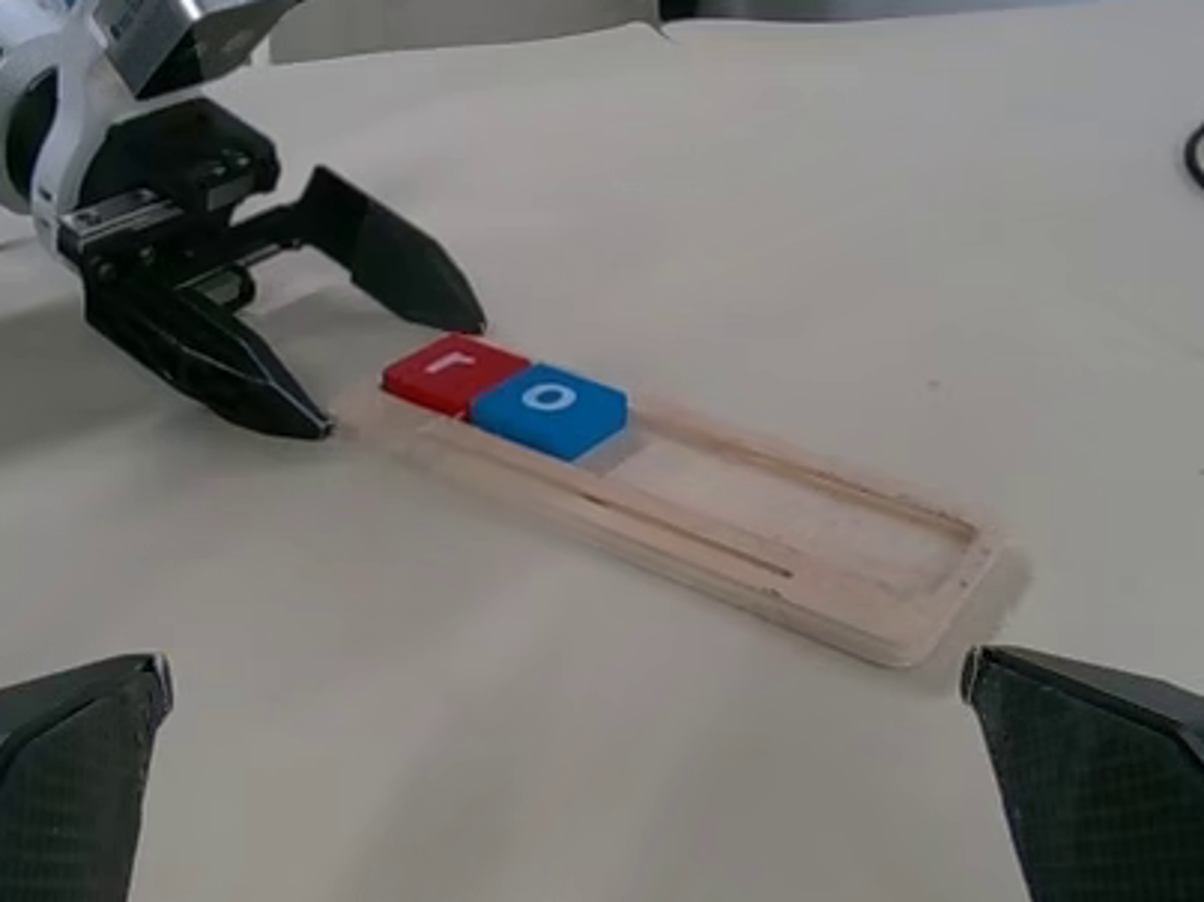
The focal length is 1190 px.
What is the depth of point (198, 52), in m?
0.291
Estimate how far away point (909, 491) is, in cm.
29.3
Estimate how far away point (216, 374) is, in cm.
33.1
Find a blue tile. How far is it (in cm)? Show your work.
Location: (548, 407)
Opposite edges: (494, 390), (612, 432)
Span in pixels = sqrt((612 - 494)**2 + (432 - 390)**2) = 125 px
Actual span ~ 3.6 cm
Distance from the camera = focal length * actual span / span in pixels = 1190 * 3.6 / 125 = 34.3 cm
